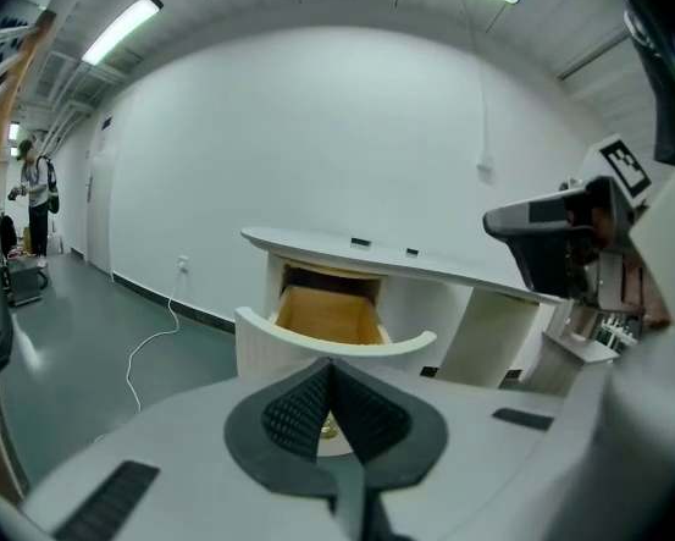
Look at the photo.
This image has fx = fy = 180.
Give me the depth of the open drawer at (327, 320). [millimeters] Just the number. 522
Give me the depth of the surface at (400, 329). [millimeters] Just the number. 1000
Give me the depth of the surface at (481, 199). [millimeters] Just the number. 845
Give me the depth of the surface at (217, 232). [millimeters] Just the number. 1008
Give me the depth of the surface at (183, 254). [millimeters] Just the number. 1062
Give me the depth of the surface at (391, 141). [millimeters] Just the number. 824
